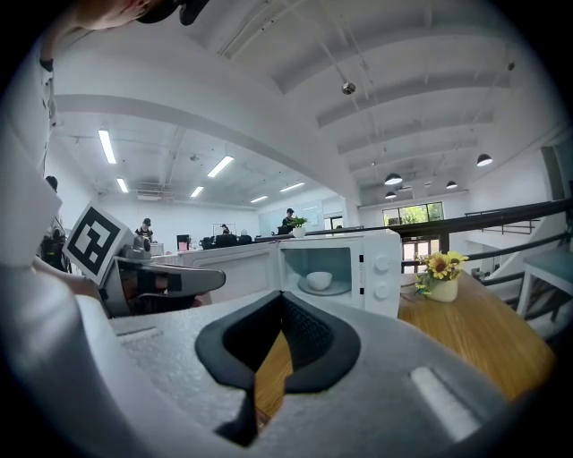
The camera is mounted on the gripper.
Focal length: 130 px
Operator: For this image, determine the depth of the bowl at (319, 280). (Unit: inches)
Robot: 19.4
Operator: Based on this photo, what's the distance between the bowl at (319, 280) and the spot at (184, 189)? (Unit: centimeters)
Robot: 616.2
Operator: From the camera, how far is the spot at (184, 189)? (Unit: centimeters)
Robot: 465.0
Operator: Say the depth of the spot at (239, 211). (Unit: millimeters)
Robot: 5866
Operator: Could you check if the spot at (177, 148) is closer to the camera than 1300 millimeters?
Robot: No
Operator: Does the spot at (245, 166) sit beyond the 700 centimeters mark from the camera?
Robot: No
